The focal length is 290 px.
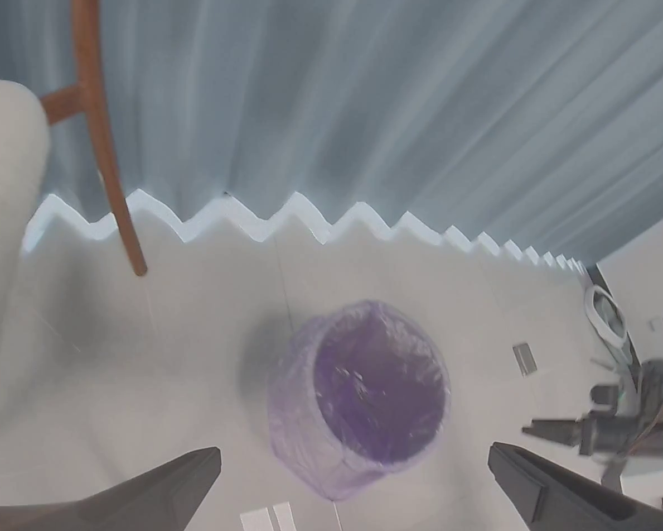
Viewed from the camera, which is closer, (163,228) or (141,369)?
(141,369)

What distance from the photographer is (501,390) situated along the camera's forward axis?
0.74 meters

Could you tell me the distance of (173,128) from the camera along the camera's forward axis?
1.477 feet

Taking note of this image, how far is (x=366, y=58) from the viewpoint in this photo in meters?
0.49

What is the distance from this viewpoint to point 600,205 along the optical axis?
3.187ft

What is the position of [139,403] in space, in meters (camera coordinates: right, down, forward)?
(-0.344, 0.229, 0.416)

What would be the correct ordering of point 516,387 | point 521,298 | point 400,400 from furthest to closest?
point 521,298, point 516,387, point 400,400

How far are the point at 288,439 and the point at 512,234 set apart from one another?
47.39 inches

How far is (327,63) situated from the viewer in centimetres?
40.2

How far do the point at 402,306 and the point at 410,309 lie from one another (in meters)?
0.03

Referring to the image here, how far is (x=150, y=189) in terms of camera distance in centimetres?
60.4

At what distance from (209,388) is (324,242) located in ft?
1.54

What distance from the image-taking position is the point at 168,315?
525mm

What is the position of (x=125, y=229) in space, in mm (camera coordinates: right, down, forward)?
(-351, -70, 437)

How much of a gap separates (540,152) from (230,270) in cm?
91.7

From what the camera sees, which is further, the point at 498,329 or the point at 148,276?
the point at 498,329

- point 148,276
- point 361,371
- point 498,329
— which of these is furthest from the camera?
point 498,329

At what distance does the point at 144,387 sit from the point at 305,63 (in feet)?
1.97

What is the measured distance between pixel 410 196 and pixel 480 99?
31.8 centimetres

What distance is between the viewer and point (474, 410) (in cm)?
66.5

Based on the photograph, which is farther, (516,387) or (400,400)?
(516,387)

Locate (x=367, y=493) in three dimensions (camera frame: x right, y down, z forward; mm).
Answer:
(68, 453, 463)

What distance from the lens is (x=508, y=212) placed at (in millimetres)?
910
